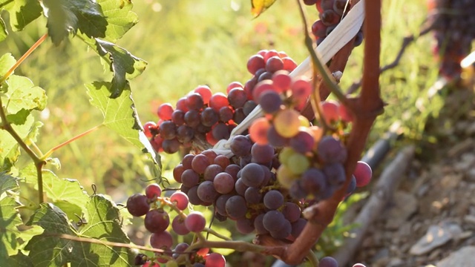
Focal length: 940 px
Question: Does the green grape seen at (287, 122) fit in 30mm of space side to side? Answer yes or no.
Answer: yes

Question: How wide should I open the fingers to get around the dark purple grape seen at (331, 150), in millimetres? No need to be exact.
Answer: 16mm

Question: width of the grape stem seen at (70, 141), in millimetres? No need to be exact.
Answer: 2mm

Question: What is the longest dimension of the grape stem seen at (70, 141), in millimetres? No need to be exact.
Answer: 47mm

